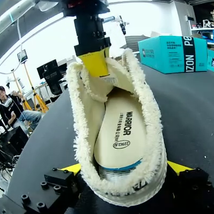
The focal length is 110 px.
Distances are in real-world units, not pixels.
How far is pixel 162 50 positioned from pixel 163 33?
3442 mm

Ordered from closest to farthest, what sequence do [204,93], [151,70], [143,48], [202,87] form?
[204,93]
[202,87]
[151,70]
[143,48]

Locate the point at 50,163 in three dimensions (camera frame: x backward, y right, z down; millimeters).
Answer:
(-137, -87, 79)

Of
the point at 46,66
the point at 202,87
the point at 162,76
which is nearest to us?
the point at 202,87

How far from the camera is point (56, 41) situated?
111.15 inches

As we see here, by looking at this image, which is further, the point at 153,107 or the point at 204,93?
the point at 204,93

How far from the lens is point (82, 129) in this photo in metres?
0.090

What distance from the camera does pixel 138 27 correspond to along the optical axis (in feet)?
8.617

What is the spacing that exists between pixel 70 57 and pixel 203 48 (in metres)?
3.394

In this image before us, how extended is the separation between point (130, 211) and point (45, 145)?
179 mm

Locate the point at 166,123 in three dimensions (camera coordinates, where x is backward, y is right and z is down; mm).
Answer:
(-146, 85, 23)

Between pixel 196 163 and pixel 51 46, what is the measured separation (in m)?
3.901

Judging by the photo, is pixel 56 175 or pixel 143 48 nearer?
pixel 56 175

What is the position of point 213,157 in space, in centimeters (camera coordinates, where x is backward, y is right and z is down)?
(-7.2, 11.5, 5.2)

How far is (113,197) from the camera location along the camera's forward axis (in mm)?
55

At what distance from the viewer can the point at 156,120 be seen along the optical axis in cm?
7.2

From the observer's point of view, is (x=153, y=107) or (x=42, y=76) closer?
(x=153, y=107)

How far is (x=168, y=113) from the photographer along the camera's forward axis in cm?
16.3

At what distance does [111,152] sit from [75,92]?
0.222ft

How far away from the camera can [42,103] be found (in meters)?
2.809

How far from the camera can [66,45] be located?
2.911 m

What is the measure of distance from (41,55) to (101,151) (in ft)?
13.070

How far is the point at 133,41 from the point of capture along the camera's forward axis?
256.3cm
